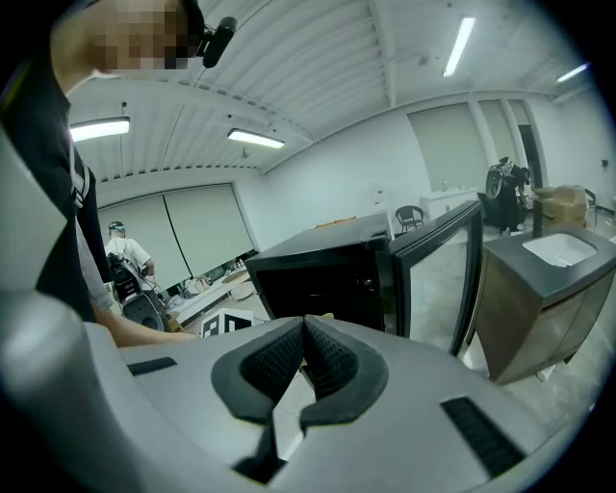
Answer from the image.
Question: Need the camera-distance difference: pixel (318, 159) minus pixel (355, 137).
a) 4.2 ft
b) 0.9 ft
c) 8.9 ft
d) 2.0 ft
Answer: d

Question: From the camera, how far is the fridge at (317, 280)?
a) 1.4 ft
b) 5.5 ft
c) 2.8 ft
Answer: a

Question: Of pixel (295, 147) and the door at (438, 280), which is a longer way from the camera?
a) the door at (438, 280)
b) pixel (295, 147)
Answer: b

Question: Estimate the camera's range to pixel (431, 189).
a) 17.6 ft
b) 8.1 ft
Answer: b

Question: Depth estimate for pixel (250, 233), please.
a) 26.0 ft
b) 13.0 ft
Answer: b

Question: From where this photo was taken, how far away is pixel (187, 140)?
a) 18.7 ft
b) 33.8 ft
c) 10.3 ft
d) 5.7 ft
Answer: d

